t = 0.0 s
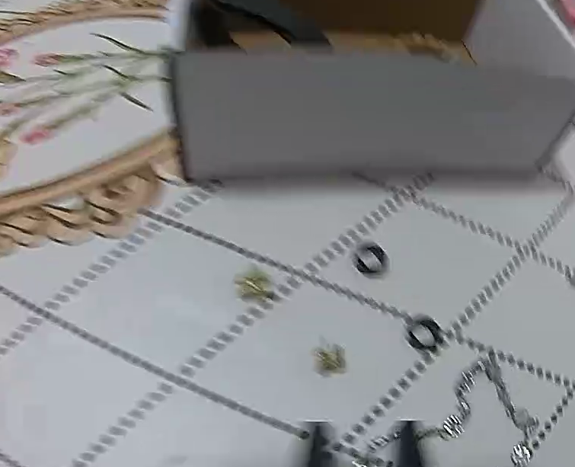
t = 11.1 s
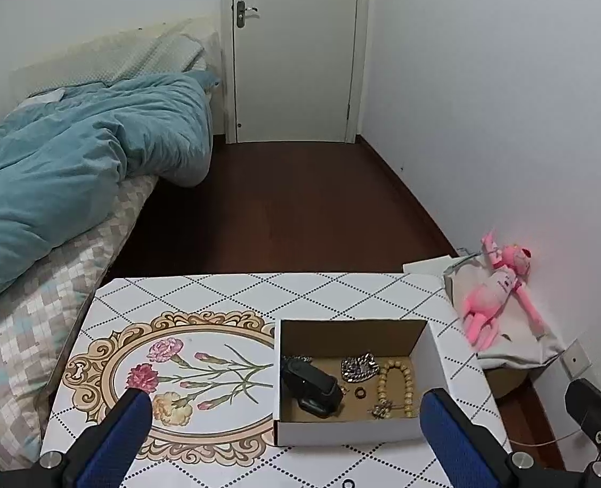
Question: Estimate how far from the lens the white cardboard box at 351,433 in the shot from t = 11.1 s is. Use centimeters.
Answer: Somewhere near 27.2 cm.

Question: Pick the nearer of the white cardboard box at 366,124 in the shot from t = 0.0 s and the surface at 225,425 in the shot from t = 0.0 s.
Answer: Looks like the surface at 225,425 in the shot from t = 0.0 s.

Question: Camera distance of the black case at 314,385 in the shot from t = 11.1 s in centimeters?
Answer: That's 30.2 cm.

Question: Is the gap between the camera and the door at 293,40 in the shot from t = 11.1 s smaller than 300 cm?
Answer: yes

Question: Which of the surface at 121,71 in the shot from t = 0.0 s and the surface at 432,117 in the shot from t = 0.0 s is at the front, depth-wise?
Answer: The surface at 432,117 in the shot from t = 0.0 s, I think.

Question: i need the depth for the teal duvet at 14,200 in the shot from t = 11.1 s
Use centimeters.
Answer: About 37.6 cm from the camera.

